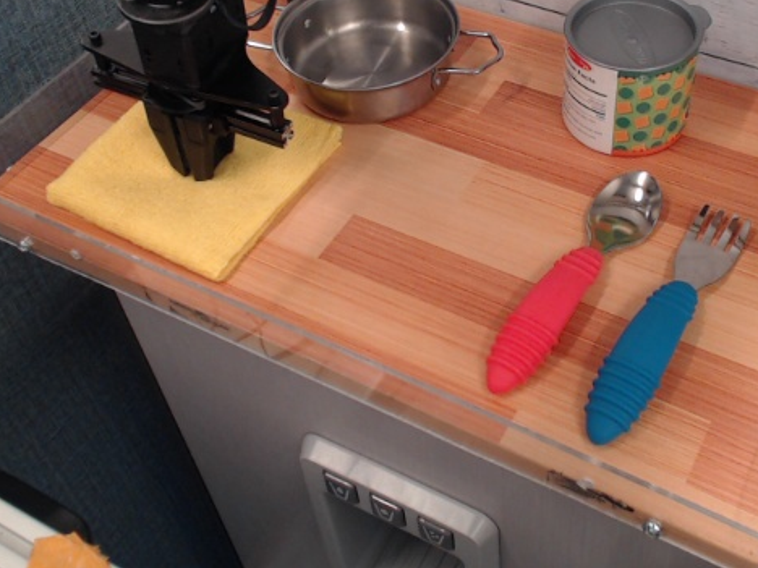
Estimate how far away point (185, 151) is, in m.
0.490
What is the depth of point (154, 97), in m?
0.462
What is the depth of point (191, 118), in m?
0.458
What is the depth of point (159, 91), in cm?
46.4
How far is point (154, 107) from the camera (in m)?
0.462
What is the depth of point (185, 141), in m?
0.487
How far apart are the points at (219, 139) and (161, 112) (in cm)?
3.0
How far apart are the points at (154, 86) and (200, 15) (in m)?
0.065
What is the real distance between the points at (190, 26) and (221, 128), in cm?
5.9
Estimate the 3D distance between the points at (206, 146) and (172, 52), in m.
0.054
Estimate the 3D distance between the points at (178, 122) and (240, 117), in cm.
3.7
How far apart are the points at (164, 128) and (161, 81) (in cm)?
3.1
